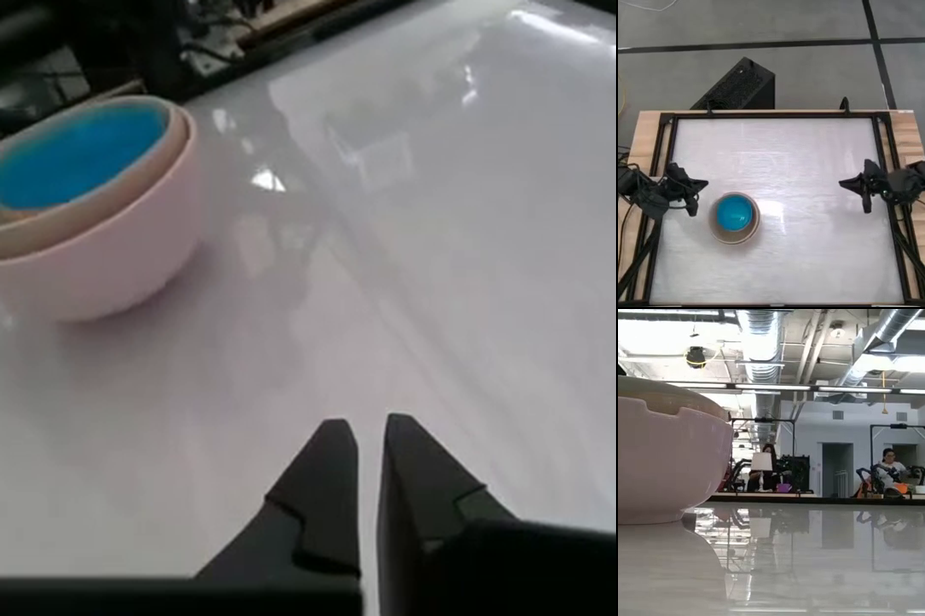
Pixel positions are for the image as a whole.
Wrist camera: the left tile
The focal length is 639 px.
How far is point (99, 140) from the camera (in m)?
0.47
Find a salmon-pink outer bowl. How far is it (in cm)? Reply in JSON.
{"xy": [113, 258], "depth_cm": 39.6}
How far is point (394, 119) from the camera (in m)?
0.53
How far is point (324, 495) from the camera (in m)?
0.08
